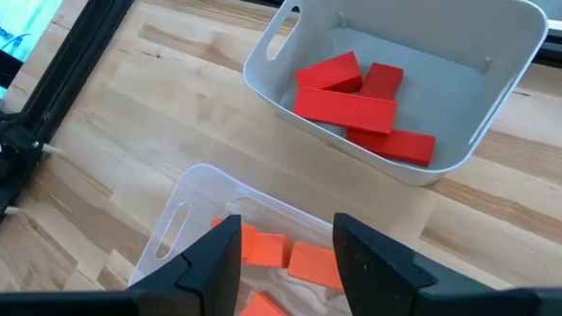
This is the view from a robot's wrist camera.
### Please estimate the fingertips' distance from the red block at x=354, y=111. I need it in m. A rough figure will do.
around 0.20 metres

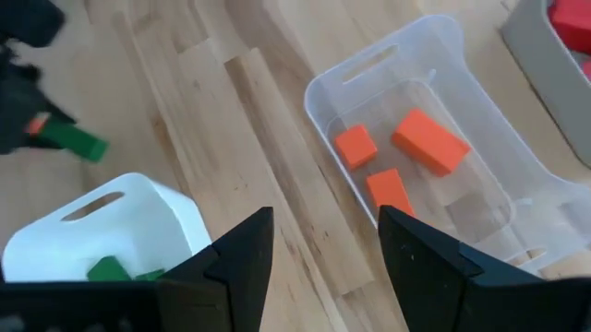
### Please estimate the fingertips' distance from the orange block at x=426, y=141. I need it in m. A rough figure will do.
around 0.19 metres

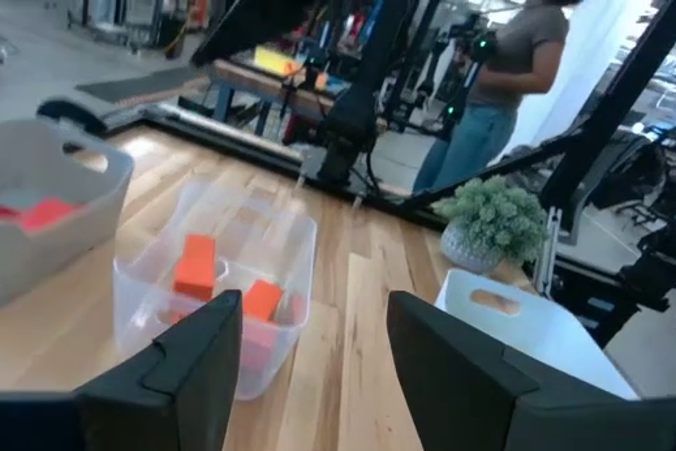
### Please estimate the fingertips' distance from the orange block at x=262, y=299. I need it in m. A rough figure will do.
around 0.29 metres

